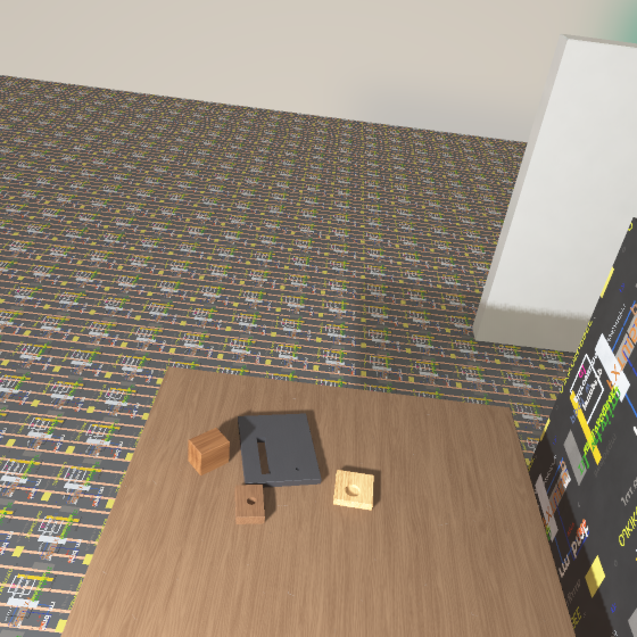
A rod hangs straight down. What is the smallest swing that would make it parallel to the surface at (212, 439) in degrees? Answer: 90
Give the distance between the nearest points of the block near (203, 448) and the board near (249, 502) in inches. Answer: 2.2
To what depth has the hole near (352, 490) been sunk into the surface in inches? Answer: 0.2
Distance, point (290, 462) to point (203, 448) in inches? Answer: 5.6
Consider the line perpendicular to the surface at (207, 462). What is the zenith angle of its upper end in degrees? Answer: 90
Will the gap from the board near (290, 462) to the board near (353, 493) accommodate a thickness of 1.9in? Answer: No
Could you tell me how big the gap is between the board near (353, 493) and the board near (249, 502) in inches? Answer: 4.2
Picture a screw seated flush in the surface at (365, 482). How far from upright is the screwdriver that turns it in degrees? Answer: 0
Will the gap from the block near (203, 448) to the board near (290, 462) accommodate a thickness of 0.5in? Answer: Yes
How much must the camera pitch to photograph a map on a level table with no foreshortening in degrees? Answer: 56
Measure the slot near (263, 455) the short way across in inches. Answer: 0.6
